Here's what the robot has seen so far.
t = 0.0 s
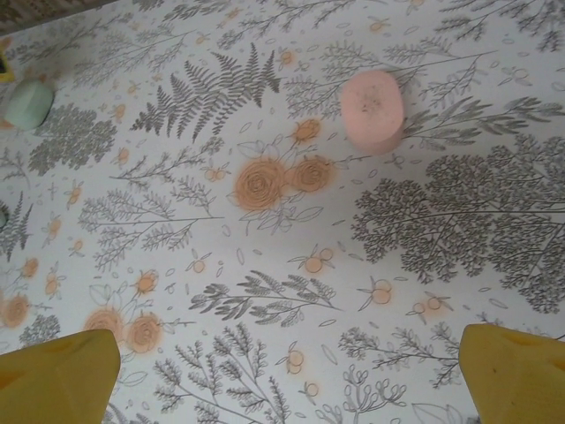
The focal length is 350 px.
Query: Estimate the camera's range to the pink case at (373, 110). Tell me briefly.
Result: 23 centimetres.
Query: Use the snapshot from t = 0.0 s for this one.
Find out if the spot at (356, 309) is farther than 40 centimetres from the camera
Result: no
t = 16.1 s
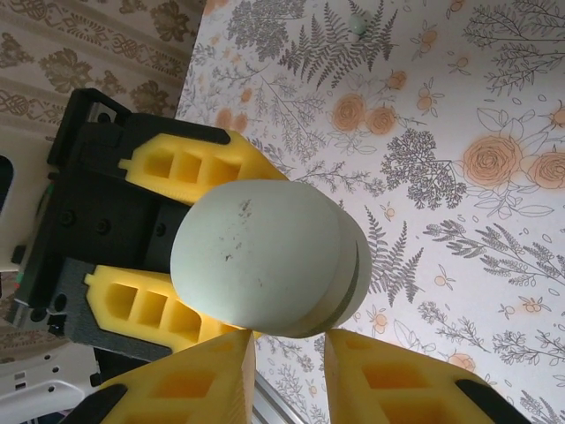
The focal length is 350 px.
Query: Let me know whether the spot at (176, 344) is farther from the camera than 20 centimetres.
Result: no
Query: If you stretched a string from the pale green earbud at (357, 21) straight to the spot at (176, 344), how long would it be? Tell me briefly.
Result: I'd say 36 centimetres.
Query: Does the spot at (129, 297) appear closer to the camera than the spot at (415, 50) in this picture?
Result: yes
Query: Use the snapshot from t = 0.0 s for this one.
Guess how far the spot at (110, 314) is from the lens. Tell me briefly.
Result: Depth: 27 centimetres.
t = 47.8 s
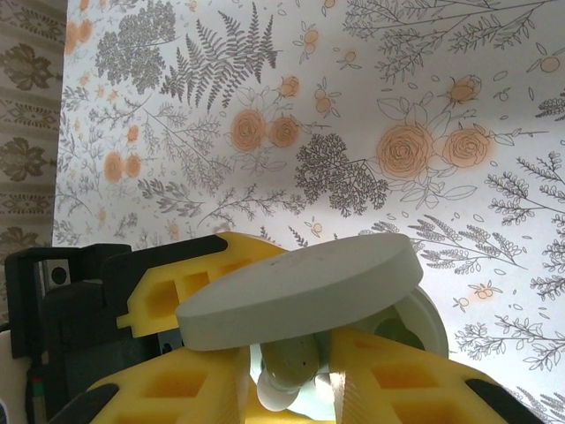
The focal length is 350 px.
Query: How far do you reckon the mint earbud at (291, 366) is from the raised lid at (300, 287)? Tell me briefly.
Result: I'd say 3 centimetres.
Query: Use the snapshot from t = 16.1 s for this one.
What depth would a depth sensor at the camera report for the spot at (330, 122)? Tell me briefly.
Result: I'd say 38 centimetres.
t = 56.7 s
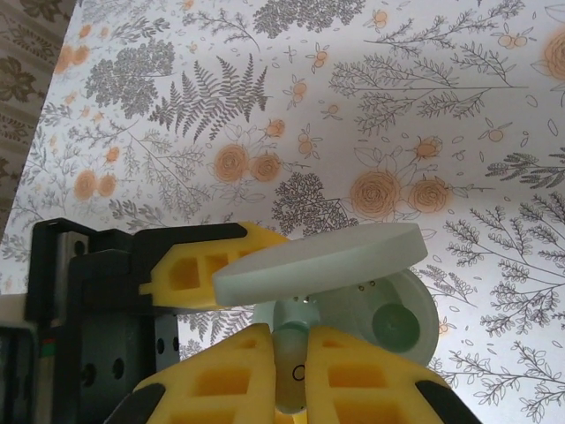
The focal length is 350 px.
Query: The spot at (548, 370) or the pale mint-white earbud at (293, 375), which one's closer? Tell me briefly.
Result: The pale mint-white earbud at (293, 375) sits closer.
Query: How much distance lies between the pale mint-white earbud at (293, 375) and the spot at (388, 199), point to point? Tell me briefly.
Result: Roughly 22 centimetres.
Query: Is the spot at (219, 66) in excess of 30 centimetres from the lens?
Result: yes
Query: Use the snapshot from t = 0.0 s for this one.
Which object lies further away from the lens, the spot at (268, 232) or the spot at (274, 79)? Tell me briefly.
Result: It would be the spot at (274, 79).
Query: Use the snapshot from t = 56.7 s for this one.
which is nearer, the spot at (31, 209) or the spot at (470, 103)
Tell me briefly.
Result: Looks like the spot at (470, 103).
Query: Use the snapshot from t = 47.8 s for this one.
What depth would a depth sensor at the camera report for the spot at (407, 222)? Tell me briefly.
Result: Approximately 25 centimetres.
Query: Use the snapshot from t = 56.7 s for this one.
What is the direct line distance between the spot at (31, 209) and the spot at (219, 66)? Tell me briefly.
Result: approx 33 centimetres
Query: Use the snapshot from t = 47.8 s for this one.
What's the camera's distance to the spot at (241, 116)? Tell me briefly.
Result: Approximately 33 centimetres.
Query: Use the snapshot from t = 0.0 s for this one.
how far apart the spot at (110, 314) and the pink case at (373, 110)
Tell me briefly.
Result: 25 centimetres or so.
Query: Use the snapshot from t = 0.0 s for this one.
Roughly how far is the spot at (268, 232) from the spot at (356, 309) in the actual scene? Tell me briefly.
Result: Estimated: 8 centimetres.
